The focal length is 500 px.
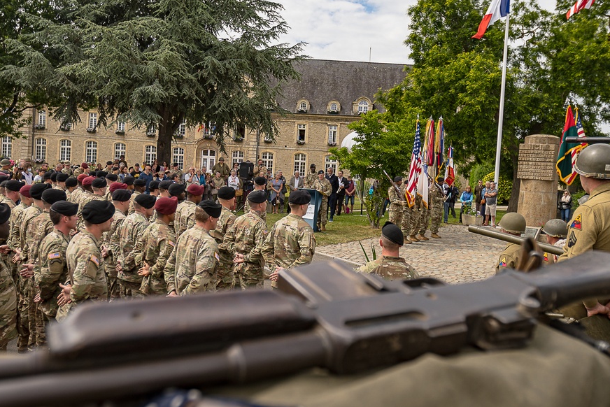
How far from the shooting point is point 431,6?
85.4 feet

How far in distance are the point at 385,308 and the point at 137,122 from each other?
77.6 feet

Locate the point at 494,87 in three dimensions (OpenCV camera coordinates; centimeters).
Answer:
(881, -540, 2305)

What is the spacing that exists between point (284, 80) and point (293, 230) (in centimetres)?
2237

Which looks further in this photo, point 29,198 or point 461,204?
point 461,204

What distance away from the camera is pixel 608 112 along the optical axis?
2475 centimetres

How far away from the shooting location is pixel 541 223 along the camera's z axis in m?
15.3

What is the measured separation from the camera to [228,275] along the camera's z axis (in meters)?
7.70

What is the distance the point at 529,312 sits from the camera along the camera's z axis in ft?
3.40

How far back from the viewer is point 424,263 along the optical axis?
1176cm

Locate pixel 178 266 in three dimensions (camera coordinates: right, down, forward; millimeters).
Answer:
(-1408, 707, 5676)

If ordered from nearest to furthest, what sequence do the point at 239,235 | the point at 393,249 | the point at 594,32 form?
the point at 393,249 → the point at 239,235 → the point at 594,32

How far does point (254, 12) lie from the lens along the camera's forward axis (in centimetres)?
2570

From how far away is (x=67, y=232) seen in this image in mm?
5648

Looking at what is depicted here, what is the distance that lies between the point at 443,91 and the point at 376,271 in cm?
2158

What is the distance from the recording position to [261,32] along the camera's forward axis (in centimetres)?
2565

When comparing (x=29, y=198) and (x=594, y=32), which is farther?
(x=594, y=32)

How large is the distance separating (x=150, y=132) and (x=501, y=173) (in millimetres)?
20252

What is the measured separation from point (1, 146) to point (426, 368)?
195 feet

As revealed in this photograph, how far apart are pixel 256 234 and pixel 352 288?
6.02 meters

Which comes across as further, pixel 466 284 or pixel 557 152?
pixel 557 152

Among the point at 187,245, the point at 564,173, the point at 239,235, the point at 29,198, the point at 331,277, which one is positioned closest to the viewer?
the point at 331,277

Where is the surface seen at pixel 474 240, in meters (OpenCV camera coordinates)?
(5.47, 1.21, 16.07)
